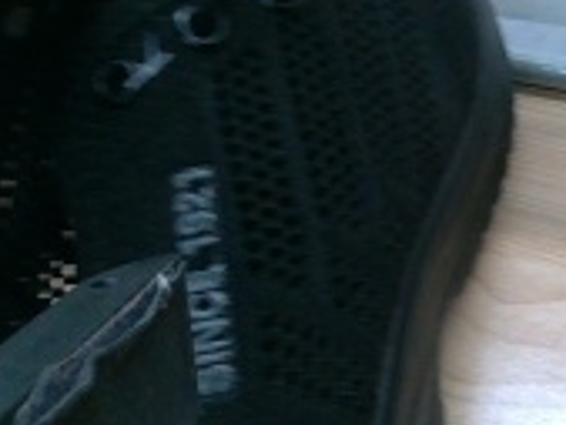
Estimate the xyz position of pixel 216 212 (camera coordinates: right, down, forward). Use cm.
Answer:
(-1.4, 0.0, 17.0)

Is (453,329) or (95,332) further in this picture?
(453,329)

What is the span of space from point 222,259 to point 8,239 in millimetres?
53

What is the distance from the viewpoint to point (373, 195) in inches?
6.81

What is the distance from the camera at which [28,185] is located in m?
0.19

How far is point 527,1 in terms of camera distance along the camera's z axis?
0.825 feet

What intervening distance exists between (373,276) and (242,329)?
3.1 cm

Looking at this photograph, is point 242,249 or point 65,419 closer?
point 65,419

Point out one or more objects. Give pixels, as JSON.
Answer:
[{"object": "shoe", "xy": [296, 108]}]

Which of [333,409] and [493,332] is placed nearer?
[333,409]

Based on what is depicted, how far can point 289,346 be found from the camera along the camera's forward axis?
16.0cm

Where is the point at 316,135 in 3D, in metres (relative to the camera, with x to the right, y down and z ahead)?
(0.008, -0.018, 0.175)

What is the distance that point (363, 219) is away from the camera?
171 mm

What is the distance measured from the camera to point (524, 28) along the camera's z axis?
242mm

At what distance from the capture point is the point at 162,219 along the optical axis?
6.79 inches

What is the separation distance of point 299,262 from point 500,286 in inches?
2.38

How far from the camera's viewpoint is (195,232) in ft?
0.56

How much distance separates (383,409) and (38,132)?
102 mm
